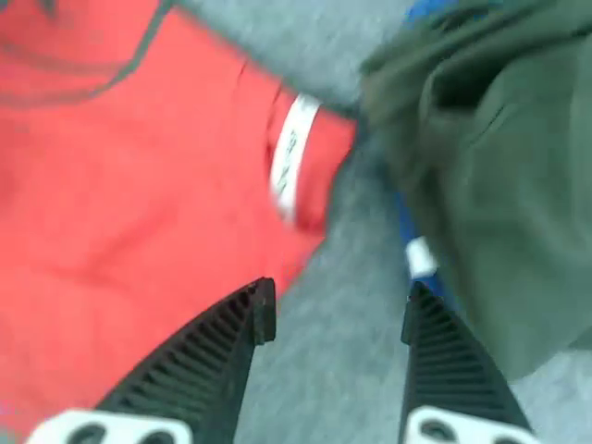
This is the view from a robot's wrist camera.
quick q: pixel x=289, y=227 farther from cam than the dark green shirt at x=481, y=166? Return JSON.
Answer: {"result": true}
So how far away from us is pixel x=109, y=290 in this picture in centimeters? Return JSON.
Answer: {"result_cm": 19.8}
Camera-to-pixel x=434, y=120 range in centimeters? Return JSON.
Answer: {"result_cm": 14.1}
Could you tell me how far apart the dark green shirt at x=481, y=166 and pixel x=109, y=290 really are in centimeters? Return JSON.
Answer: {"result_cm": 17.0}
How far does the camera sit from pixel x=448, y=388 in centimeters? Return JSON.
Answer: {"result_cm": 8.5}
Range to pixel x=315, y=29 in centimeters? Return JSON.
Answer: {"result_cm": 18.8}
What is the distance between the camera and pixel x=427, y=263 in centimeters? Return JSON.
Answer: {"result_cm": 17.5}
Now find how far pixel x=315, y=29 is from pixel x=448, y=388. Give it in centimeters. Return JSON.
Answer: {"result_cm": 16.0}
